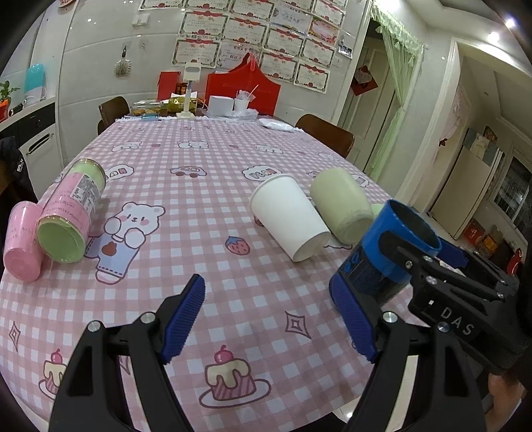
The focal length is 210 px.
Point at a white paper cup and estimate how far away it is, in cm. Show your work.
Pixel: (278, 203)
Edges: (269, 231), (310, 203)
Apparent size = √((310 - 269)² + (231 - 203)²) = 50 px
Physical size ≈ 5.7 cm
Depth = focal length × physical size / apparent size = 210 × 5.7 / 50 = 23.9 cm
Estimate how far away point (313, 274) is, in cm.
22.7
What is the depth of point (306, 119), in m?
1.055
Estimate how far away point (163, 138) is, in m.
0.456
